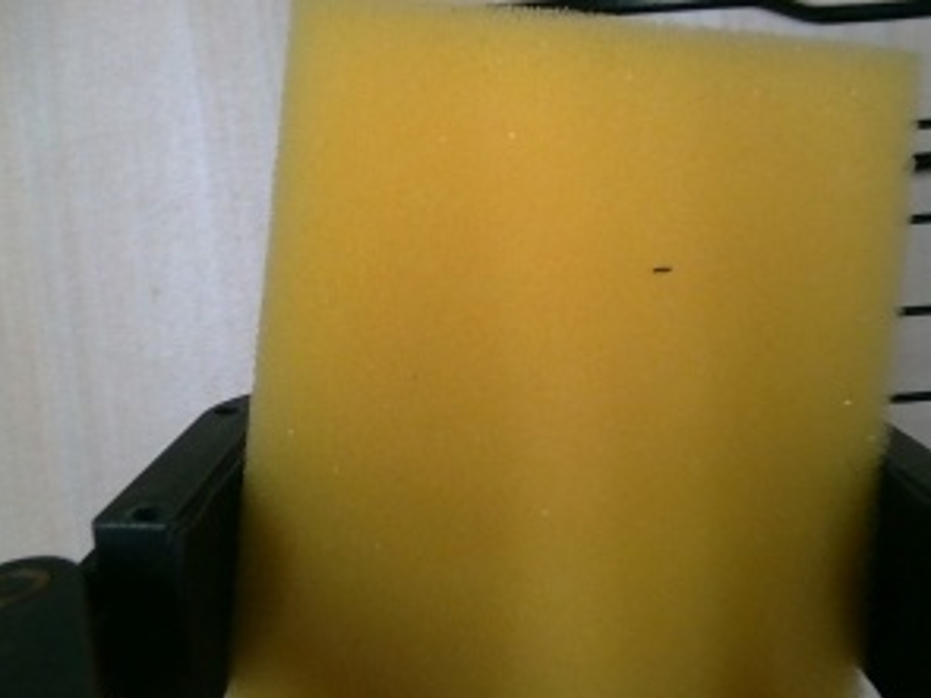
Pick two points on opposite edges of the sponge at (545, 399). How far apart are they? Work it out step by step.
Physical span: about 6.3 cm
Edge pixels: (260, 372), (885, 433)
Span in the image = sqrt((885 - 260)^2 + (433 - 372)^2) = 628 px
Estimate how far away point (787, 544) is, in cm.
6.4
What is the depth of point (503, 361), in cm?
6.2
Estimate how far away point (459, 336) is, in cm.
6.2
